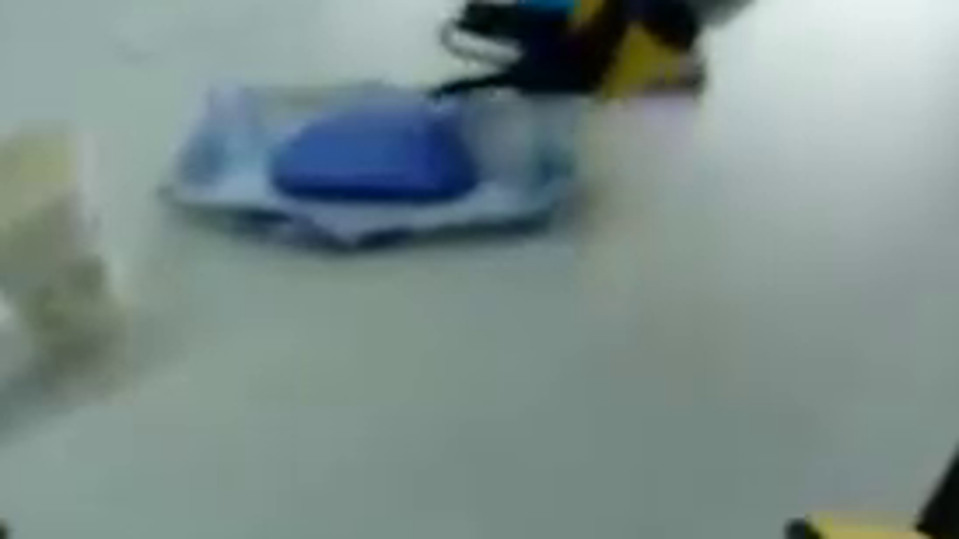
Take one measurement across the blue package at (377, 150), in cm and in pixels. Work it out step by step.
Physical size ≈ 10.4 cm
Edges: (274, 150), (470, 150)
Apparent size = 470 - 274 = 196 px
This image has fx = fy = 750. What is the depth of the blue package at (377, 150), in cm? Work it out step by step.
Distance = focal length * physical size / apparent size = 750 * 10.4 / 196 = 39.8 cm
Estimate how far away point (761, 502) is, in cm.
22.9
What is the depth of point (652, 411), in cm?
26.7
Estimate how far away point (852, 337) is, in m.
0.278
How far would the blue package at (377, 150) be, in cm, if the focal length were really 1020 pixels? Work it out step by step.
Distance = focal length * physical size / apparent size = 1020 * 10.4 / 196 = 54.1 cm
